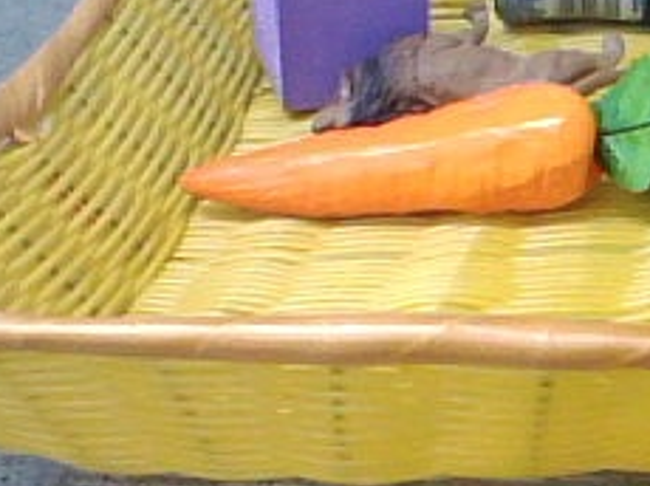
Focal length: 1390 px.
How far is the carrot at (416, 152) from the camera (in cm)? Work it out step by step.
True span ≈ 13.2 cm
Endpoints: (209, 163), (593, 143)
Span in the image = √((593 − 209)² + (163 − 143)²) = 385 px
Depth = focal length × true span ÷ span in the image = 1390 × 13.2 ÷ 385 = 47.7 cm
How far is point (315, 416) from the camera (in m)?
0.313
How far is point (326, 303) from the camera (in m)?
0.434
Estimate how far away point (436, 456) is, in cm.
32.7
